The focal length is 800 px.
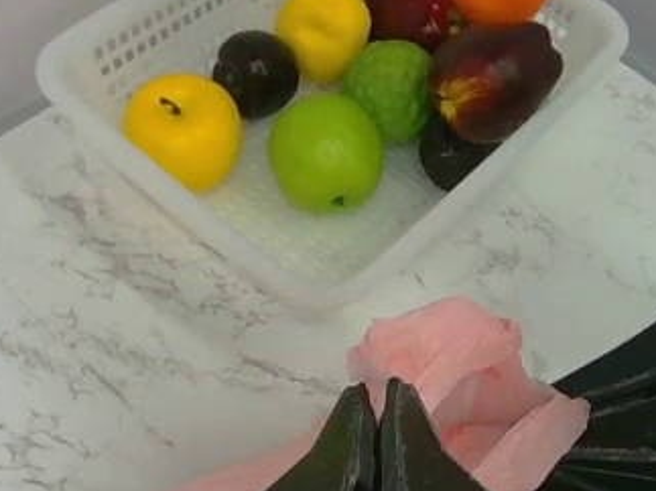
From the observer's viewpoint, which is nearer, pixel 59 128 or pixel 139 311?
pixel 139 311

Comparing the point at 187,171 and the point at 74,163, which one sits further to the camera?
the point at 74,163

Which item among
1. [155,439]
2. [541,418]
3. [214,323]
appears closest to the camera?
[541,418]

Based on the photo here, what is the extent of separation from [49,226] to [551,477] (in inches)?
17.34

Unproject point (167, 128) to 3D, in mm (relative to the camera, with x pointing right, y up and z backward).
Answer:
(-103, 75, -533)

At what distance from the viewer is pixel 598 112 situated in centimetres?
67.5

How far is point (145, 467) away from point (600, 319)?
0.327 m

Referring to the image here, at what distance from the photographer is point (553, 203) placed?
0.615 metres

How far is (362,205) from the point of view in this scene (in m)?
0.589

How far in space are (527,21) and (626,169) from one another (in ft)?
0.599

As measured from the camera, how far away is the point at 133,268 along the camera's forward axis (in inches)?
21.88

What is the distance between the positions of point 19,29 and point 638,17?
0.540m

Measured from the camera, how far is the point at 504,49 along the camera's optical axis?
1.679 ft

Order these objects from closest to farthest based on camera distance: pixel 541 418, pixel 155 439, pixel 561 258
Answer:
1. pixel 541 418
2. pixel 155 439
3. pixel 561 258

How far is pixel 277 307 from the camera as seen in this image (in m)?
0.547

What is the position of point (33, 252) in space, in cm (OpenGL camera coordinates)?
(-20.0, -0.6, -55.7)

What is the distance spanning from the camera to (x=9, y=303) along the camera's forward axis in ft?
1.752

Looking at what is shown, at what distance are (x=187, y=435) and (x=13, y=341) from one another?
130 millimetres

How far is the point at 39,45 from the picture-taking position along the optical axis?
0.620 m

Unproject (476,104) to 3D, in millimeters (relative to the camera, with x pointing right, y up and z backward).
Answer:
(96, 90, -513)

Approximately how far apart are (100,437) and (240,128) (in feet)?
0.738

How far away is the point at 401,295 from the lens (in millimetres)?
559

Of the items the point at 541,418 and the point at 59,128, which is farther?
the point at 59,128
